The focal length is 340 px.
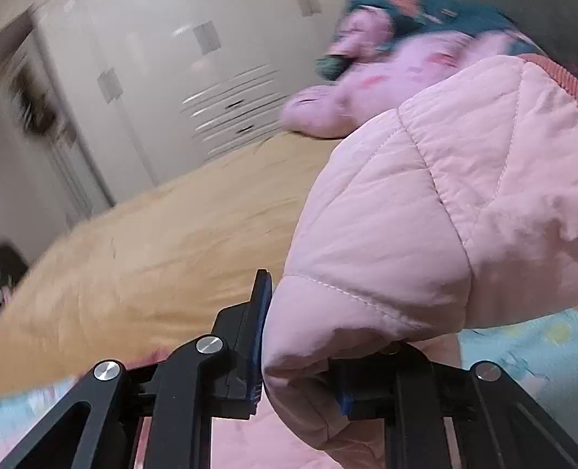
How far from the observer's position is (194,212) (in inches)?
41.36

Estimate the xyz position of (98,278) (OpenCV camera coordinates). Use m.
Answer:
(-0.560, 0.144, 0.874)

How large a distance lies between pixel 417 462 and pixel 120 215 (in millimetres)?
1534

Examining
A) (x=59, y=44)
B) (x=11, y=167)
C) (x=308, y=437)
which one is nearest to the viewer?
(x=308, y=437)

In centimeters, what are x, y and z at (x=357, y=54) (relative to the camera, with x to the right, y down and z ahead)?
(24.3, -63.9, 105.7)

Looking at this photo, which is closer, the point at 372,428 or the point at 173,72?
the point at 372,428

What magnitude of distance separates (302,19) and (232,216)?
1.935 metres

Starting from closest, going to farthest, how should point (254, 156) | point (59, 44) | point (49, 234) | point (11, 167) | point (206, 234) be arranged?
point (206, 234) < point (254, 156) < point (59, 44) < point (11, 167) < point (49, 234)

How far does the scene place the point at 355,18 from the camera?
1024 mm

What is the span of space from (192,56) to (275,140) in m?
1.190

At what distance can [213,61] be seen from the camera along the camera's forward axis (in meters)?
2.110

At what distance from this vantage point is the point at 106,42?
185.7 cm

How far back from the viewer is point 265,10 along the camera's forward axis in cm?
201.1

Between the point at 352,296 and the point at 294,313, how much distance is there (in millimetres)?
15

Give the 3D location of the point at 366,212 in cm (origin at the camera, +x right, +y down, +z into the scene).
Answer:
(2.1, -0.6, 8.9)

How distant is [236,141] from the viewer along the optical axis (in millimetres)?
2405

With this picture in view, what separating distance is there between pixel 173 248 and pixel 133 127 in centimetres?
175.6

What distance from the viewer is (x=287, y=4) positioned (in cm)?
201.6

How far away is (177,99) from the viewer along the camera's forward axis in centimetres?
217.3

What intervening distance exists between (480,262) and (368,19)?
119.8 centimetres

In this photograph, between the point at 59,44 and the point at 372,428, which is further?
the point at 59,44

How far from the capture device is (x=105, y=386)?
0.064 meters

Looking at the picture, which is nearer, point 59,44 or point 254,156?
point 254,156
